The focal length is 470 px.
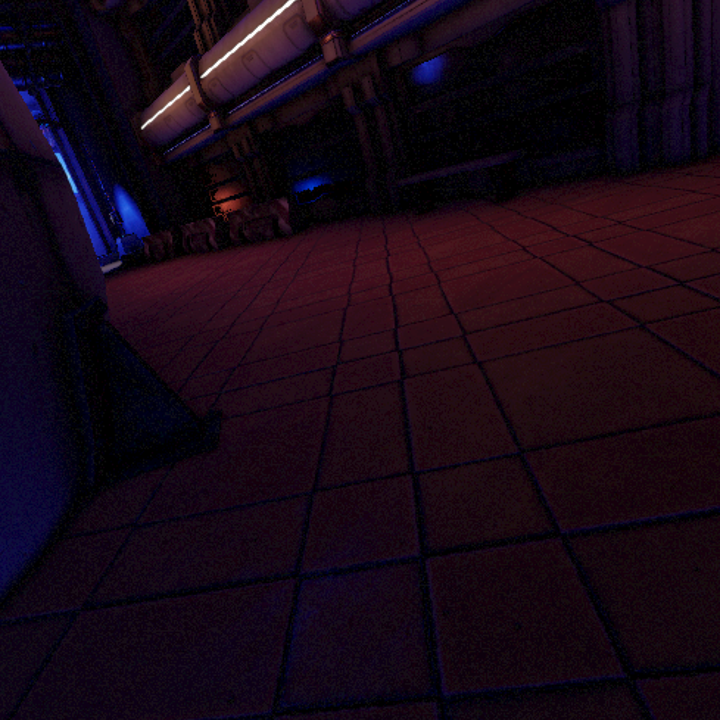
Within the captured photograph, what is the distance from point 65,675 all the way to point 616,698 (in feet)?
5.33

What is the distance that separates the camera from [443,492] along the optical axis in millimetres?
1856

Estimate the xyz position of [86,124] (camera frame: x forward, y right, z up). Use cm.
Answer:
(1915, -1167, 1003)

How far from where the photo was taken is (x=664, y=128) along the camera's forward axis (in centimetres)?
615

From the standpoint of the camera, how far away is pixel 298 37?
8886mm

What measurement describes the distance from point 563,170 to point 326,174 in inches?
241

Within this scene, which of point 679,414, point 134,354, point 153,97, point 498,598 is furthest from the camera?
point 153,97

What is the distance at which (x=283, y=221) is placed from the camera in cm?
1134

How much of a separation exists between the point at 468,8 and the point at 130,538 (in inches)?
348

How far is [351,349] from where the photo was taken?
3.47m

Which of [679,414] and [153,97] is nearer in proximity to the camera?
[679,414]

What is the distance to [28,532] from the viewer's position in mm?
2008

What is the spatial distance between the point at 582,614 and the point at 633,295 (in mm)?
2309

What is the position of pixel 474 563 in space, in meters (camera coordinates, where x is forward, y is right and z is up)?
(1.53, 0.36, -0.64)

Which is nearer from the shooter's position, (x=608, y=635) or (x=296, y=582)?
(x=608, y=635)

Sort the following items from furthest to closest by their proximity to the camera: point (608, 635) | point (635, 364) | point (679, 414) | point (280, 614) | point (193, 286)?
point (193, 286) → point (635, 364) → point (679, 414) → point (280, 614) → point (608, 635)

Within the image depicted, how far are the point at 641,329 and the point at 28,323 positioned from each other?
302cm

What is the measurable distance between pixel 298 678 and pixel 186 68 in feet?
45.7

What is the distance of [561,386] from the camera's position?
2306 mm

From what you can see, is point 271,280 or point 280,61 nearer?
point 271,280

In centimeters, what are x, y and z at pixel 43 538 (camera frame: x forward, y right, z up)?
(215, -148, -83)

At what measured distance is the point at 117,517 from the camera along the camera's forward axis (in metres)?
2.28

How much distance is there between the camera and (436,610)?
142cm
